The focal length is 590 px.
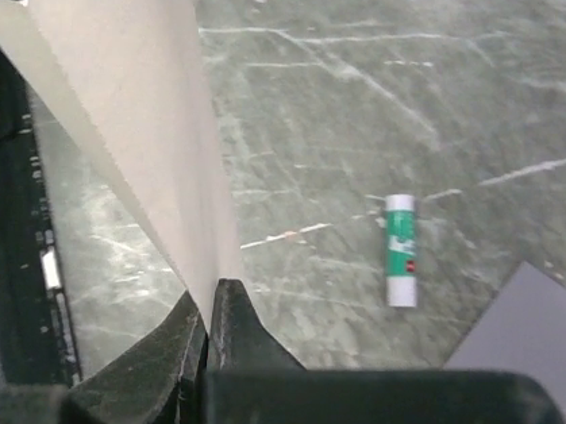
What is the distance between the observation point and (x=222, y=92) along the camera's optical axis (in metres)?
0.47

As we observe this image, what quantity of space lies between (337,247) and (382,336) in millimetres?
74

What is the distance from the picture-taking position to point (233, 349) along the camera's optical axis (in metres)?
0.10

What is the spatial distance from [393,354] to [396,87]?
0.668 ft

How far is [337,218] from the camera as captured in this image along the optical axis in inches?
17.82

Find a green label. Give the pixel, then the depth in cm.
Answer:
[400, 250], 42.7 cm

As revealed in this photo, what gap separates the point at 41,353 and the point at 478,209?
1.172ft

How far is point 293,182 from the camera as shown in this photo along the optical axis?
0.46 metres

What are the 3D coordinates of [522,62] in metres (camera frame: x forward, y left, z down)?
(0.458, -0.180, -0.113)

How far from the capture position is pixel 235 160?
0.47 m

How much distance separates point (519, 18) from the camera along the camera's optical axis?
46.4 centimetres

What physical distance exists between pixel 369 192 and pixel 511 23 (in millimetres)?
170

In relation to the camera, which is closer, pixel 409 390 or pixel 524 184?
pixel 409 390

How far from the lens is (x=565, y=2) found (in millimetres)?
462

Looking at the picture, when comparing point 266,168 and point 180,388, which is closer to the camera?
point 180,388

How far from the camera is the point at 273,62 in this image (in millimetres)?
474

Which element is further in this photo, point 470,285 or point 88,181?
point 88,181

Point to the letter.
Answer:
[131, 72]

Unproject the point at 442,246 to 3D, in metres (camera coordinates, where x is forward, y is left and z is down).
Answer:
(0.444, -0.117, 0.026)
